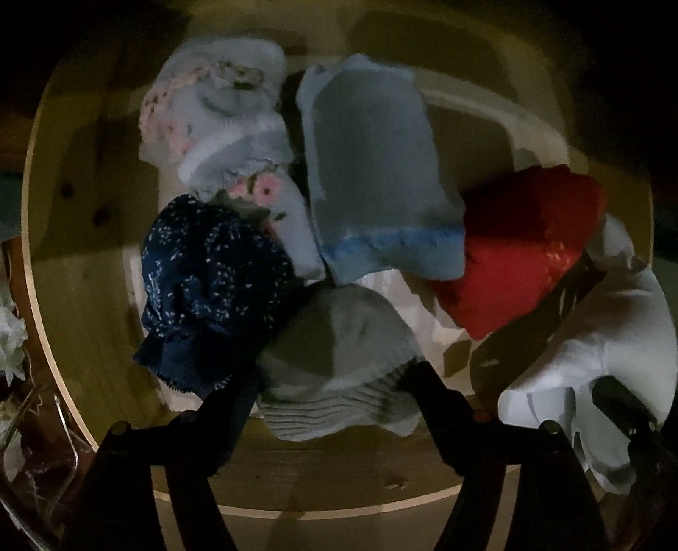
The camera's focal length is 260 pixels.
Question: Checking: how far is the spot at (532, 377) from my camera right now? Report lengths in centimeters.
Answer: 10.2 cm

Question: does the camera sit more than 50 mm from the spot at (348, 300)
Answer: Yes

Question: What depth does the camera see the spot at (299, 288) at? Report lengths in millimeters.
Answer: 121 mm

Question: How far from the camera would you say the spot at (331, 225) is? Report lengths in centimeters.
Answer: 10.0 cm

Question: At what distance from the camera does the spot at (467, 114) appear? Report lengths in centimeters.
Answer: 11.0 cm

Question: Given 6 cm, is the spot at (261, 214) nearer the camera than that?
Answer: No

